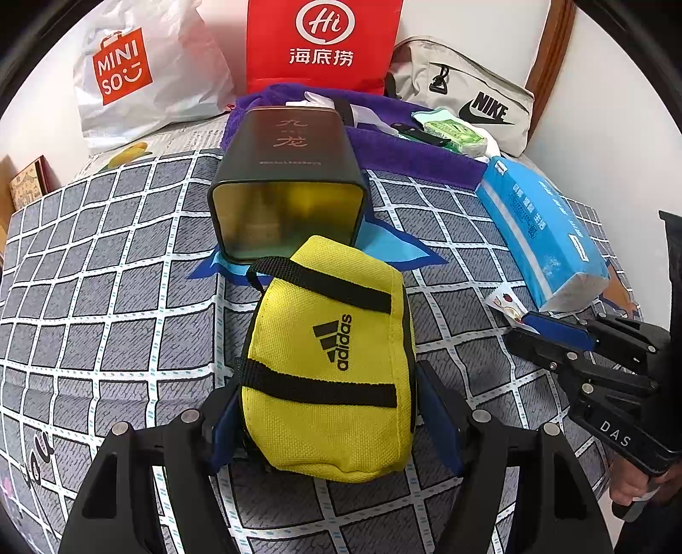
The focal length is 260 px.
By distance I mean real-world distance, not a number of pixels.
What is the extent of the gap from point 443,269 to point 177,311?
0.575ft

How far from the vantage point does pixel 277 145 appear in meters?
0.125

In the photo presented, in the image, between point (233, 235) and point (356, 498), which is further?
point (233, 235)

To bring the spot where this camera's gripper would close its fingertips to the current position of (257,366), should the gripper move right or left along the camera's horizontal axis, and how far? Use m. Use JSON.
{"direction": "left", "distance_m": 0.028}

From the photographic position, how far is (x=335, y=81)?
12.17 inches

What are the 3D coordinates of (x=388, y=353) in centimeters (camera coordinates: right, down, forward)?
(2.3, 2.5, 11.1)

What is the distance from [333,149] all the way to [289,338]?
103 mm

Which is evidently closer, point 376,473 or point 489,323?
point 376,473

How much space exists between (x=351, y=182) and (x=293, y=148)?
4.1cm

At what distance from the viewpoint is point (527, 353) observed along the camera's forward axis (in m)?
0.128

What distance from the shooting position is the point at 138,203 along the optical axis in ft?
0.539

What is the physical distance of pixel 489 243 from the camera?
0.664 ft

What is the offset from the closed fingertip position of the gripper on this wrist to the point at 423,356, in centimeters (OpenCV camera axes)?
(4.8, -0.2, 0.4)

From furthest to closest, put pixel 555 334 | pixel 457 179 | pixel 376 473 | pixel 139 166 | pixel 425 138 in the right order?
1. pixel 425 138
2. pixel 457 179
3. pixel 139 166
4. pixel 555 334
5. pixel 376 473

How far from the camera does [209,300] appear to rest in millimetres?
133

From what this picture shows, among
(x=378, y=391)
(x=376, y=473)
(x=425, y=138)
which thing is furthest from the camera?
(x=425, y=138)

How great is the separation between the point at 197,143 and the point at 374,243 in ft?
0.822

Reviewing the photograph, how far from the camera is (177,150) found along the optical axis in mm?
230

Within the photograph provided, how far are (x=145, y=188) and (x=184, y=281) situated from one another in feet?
0.388

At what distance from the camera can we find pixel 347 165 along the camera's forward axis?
4.84 inches

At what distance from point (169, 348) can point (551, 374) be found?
25.0 centimetres

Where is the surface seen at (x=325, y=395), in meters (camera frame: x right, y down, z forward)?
(-0.004, 0.037, 0.092)

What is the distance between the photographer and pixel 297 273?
0.115 m

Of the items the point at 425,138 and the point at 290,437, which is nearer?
the point at 290,437

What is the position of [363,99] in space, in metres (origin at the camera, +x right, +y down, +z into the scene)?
(0.042, -0.306, 0.320)

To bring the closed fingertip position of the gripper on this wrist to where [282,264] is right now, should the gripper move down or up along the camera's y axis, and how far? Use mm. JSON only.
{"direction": "up", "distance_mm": 49}

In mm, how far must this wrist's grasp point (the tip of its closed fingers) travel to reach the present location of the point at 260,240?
80
